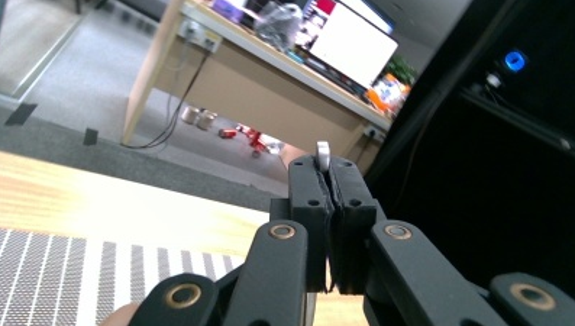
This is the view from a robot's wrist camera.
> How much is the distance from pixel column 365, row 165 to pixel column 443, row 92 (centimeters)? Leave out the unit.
81
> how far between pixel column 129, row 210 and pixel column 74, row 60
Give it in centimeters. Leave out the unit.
223
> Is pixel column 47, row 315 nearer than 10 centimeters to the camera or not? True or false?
False.
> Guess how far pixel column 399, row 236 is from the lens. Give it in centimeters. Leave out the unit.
7
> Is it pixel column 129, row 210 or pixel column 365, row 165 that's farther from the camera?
pixel column 365, row 165
